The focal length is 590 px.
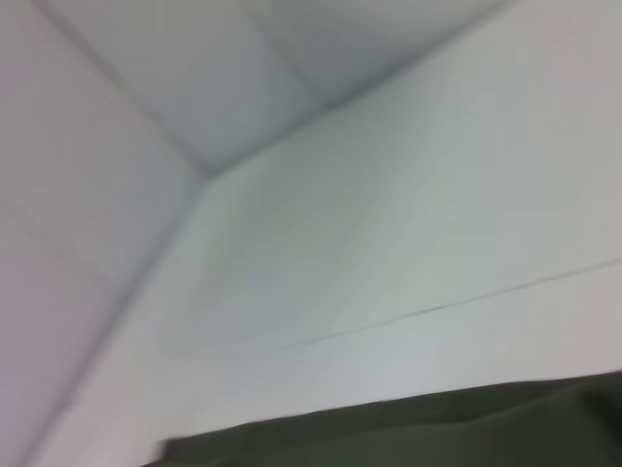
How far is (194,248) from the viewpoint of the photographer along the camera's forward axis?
1.163m

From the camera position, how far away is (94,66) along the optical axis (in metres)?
1.174

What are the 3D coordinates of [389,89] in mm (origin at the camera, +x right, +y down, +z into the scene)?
(127, -256, 1031)

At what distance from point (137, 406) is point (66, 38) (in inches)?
28.51

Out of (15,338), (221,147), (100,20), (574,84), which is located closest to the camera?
(574,84)

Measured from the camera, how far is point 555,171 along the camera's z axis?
54.4cm

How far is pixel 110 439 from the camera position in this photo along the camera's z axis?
2.682 ft

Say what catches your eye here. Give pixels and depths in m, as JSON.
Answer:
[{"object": "shirt", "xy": [437, 432], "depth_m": 0.422}]

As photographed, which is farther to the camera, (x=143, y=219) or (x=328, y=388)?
(x=143, y=219)

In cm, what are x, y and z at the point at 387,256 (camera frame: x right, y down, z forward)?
(7.7, 2.2, 63.9)

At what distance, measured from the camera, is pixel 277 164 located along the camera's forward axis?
1.172 m

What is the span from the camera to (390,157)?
82.4 centimetres

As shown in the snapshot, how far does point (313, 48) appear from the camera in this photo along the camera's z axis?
104.1 centimetres

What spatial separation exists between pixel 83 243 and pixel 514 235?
0.822 m

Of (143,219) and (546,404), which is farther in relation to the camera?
(143,219)

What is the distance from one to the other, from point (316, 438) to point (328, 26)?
720 millimetres

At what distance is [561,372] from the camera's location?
1.267 ft

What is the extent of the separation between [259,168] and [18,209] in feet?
1.513
